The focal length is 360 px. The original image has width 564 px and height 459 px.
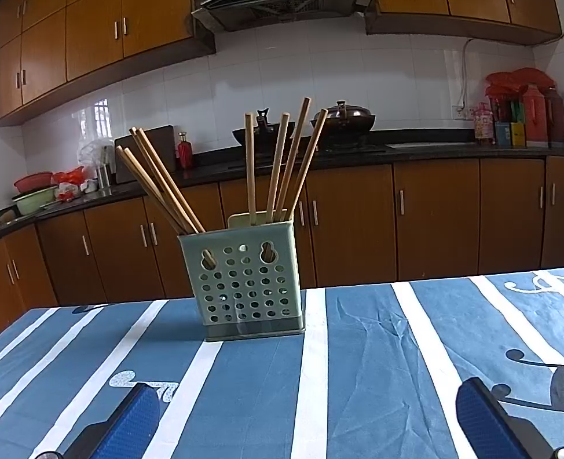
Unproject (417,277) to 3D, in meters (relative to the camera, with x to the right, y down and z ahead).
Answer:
(0.644, 0.218, 1.615)

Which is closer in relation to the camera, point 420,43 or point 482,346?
point 482,346

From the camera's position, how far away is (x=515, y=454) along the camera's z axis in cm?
6.0

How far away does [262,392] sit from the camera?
1.086 feet

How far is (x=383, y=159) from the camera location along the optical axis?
58.99 inches

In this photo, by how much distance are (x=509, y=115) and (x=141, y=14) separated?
2160mm

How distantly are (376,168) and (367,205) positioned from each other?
0.548 feet

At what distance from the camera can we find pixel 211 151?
214.0 cm

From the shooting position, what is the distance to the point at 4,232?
1484 millimetres

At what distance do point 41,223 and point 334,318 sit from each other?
1.939 metres

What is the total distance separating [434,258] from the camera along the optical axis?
1.581 m

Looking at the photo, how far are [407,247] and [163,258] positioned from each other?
117.3 centimetres

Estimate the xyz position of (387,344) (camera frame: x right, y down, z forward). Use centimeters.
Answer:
(12.2, 13.1, 38.4)

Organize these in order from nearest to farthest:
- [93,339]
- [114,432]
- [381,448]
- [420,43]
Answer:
1. [114,432]
2. [381,448]
3. [93,339]
4. [420,43]

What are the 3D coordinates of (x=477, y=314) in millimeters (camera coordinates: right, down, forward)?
(257, 107, 412)

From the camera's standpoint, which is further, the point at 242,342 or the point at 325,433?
the point at 242,342

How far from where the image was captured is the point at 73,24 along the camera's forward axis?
1630mm

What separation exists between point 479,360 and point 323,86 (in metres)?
1.937

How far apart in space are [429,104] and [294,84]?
80.8 cm

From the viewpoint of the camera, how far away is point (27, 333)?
52.3 centimetres

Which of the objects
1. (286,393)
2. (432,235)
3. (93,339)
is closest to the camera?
(286,393)

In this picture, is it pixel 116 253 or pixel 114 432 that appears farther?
pixel 116 253

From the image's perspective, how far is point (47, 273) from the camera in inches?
70.75
